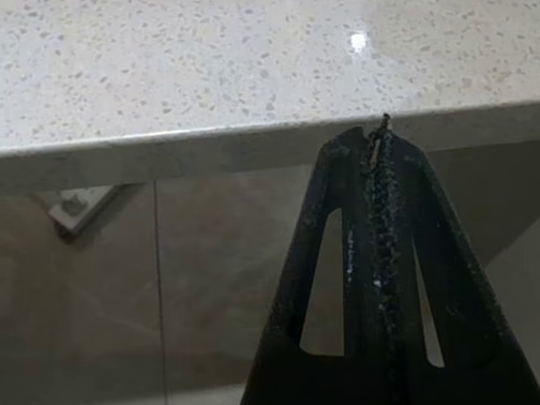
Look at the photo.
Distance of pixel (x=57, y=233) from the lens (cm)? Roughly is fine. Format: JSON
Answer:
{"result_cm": 114}
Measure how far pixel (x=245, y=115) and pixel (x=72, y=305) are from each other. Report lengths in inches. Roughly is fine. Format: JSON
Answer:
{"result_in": 33}
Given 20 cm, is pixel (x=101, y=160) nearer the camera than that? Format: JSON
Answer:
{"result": false}
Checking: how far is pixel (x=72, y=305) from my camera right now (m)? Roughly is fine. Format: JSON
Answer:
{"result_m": 1.08}
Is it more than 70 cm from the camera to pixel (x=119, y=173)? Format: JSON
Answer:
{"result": false}
